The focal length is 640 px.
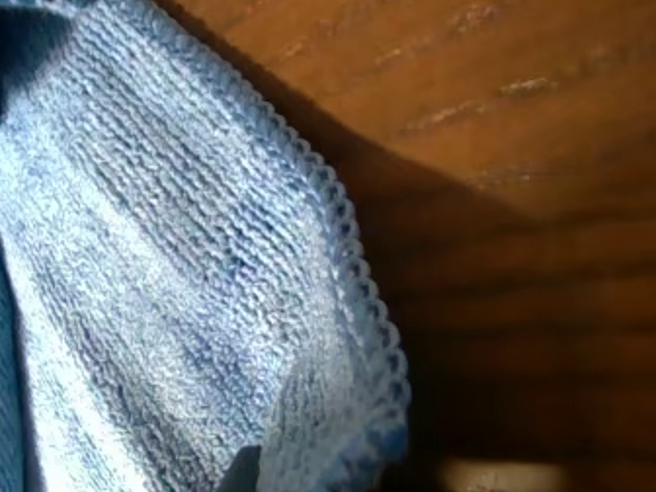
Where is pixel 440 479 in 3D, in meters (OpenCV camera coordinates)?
(0.014, 0.029, 0.080)

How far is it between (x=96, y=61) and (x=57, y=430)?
0.084m

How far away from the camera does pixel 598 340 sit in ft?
0.212

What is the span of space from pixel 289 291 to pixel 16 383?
0.102 m

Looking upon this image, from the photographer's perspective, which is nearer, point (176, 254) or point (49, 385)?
point (176, 254)

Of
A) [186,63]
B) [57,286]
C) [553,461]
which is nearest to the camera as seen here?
[553,461]

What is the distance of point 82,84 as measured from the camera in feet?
0.363

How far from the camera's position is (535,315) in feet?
0.225

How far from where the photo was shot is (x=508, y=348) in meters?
0.071

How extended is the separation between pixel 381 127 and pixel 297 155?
12 mm

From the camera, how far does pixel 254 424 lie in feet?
0.317

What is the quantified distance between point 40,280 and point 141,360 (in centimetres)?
3.9

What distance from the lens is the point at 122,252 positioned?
0.113 meters

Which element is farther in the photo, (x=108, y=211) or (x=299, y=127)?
(x=108, y=211)

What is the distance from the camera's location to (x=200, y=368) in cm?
10.4

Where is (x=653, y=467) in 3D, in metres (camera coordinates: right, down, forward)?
(0.031, 0.021, 0.063)

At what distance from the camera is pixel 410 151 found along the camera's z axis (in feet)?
0.249

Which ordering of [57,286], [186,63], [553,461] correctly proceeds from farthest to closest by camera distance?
[57,286] → [186,63] → [553,461]

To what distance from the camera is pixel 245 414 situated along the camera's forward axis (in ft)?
0.320

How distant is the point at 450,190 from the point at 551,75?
0.053 ft

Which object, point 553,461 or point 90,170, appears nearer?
point 553,461

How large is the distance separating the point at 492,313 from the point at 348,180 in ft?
0.081

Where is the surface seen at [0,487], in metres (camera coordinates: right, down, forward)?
(-0.082, 0.061, 0.151)
